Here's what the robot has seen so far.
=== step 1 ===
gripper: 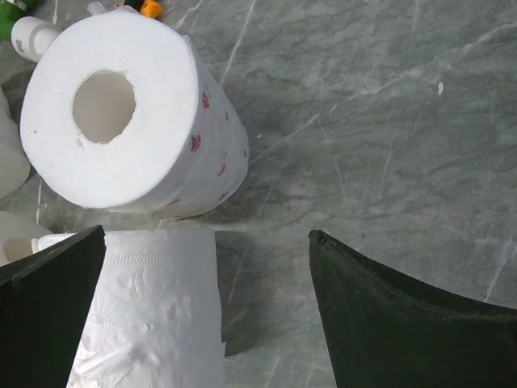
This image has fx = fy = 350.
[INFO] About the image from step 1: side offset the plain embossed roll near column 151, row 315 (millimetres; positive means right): -29
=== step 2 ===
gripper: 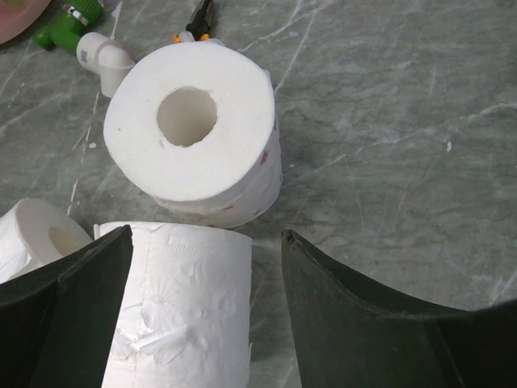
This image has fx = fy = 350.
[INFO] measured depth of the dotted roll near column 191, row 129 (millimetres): 243
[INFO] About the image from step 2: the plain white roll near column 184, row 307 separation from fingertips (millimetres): 70
